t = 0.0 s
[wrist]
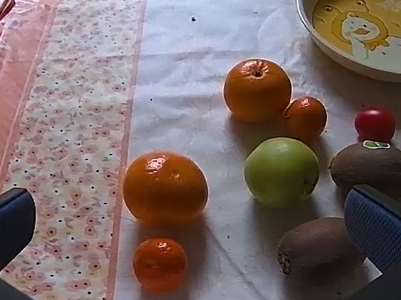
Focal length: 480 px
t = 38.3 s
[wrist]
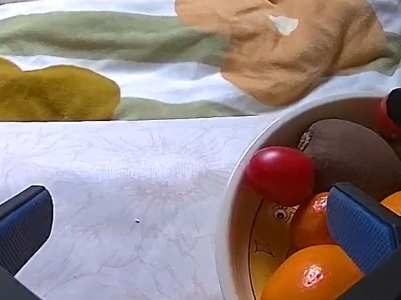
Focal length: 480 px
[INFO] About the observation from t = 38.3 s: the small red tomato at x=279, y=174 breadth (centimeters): 4
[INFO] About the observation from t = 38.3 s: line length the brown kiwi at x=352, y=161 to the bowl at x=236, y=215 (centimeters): 7
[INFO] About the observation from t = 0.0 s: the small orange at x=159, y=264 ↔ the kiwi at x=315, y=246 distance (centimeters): 11
